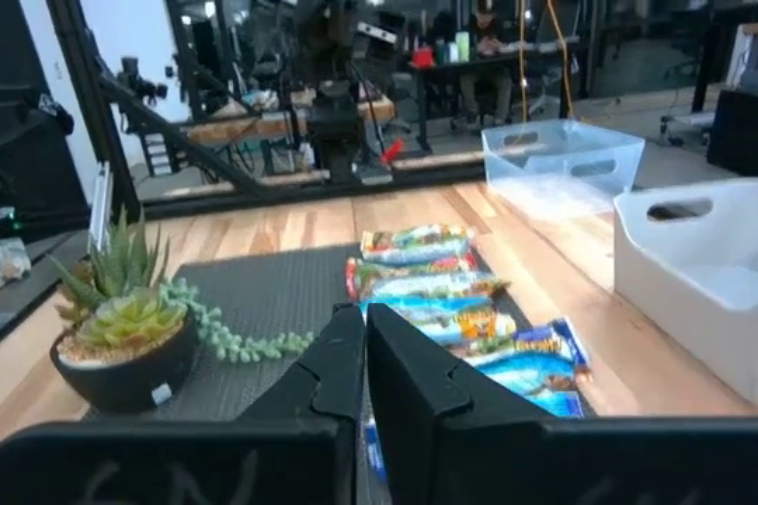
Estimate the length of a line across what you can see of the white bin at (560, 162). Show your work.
Real span ≈ 19.4 cm
Opposite edges: (485, 176), (639, 162)
Apparent span = √((639 - 485)² + (176 - 162)²) = 155 px
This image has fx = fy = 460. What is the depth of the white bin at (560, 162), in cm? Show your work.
Depth = focal length × real span / apparent span = 460 × 19.4 / 155 = 57.6 cm
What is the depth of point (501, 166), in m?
0.630
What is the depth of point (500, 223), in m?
0.576
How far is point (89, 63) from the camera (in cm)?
66.4
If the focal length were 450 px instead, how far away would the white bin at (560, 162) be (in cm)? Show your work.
Depth = focal length × real span / apparent span = 450 × 19.4 / 155 = 56.3 cm
